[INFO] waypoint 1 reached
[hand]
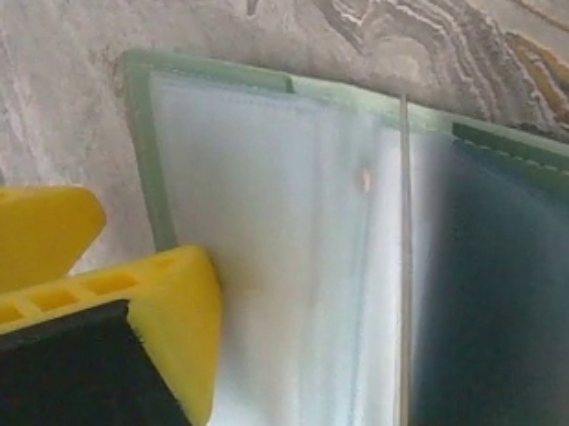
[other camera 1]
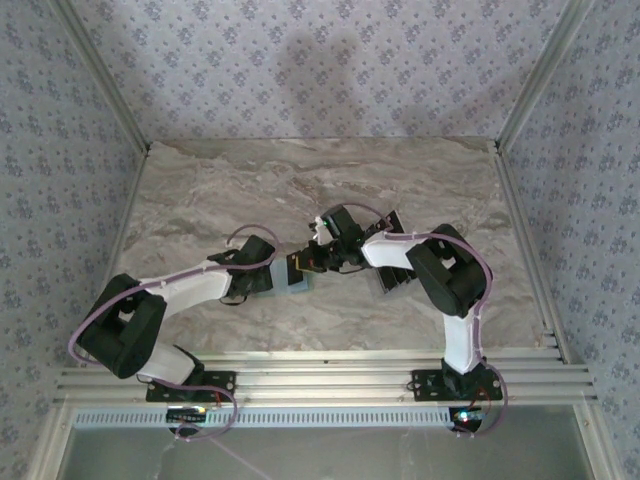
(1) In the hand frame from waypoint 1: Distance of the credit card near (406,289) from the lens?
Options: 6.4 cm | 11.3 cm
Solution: 11.3 cm
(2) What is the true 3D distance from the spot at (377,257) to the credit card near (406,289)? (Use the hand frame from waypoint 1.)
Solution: 1.8 cm.
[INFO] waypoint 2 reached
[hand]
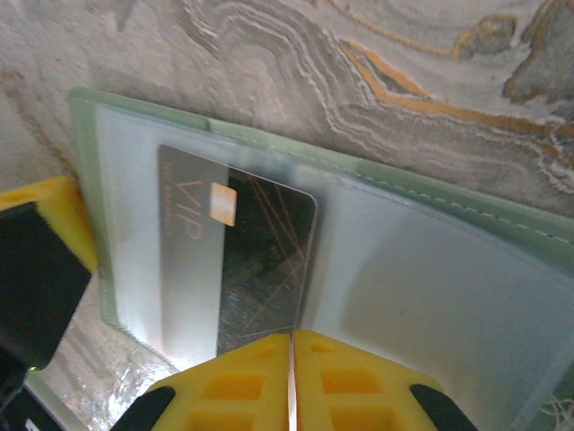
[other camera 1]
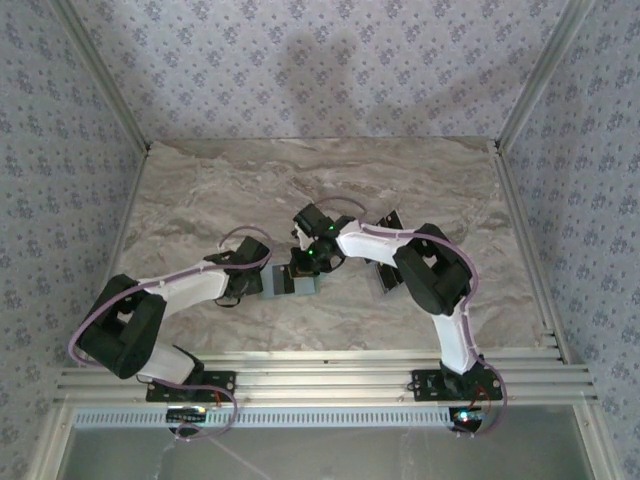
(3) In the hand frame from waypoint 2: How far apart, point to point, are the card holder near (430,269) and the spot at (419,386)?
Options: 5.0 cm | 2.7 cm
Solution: 2.7 cm
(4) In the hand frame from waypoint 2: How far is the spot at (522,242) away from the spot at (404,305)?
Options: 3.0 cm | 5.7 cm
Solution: 3.0 cm
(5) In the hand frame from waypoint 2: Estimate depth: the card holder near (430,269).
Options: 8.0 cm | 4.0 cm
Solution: 8.0 cm
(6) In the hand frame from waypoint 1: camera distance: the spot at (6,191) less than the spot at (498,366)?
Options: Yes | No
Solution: No
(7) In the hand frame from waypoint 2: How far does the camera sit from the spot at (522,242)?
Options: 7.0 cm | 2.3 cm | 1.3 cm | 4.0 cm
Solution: 7.0 cm
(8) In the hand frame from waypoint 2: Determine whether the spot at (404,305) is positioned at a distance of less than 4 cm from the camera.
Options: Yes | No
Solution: No
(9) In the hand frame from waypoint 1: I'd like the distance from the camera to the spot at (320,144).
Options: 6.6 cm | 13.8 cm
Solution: 13.8 cm
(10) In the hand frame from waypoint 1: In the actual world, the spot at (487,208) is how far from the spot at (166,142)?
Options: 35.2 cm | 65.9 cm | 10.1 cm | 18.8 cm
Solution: 10.1 cm
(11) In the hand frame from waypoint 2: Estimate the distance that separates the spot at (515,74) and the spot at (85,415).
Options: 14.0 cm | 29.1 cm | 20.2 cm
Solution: 29.1 cm
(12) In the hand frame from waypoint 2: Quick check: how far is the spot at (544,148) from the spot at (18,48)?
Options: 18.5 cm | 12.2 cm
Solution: 18.5 cm
